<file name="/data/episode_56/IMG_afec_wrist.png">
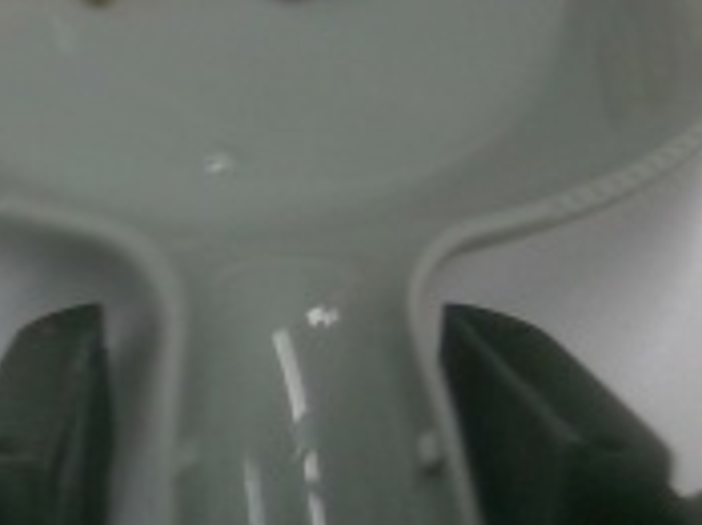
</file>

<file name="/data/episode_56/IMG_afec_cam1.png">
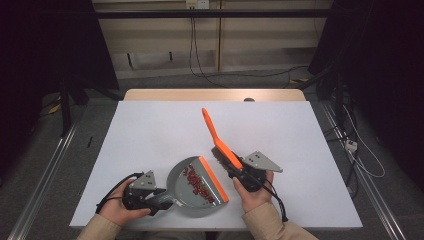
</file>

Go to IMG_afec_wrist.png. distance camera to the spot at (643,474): 0.076 m.
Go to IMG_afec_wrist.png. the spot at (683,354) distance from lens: 0.150 m.
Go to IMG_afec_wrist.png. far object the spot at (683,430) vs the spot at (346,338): The spot at (683,430).
